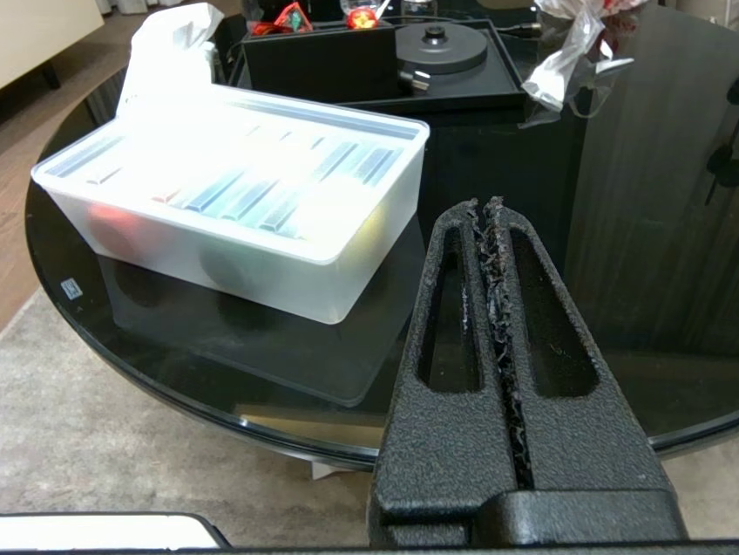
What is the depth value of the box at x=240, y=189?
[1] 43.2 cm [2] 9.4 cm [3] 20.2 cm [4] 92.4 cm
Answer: [1]
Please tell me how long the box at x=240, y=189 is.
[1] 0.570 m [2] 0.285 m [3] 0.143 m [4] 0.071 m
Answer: [2]
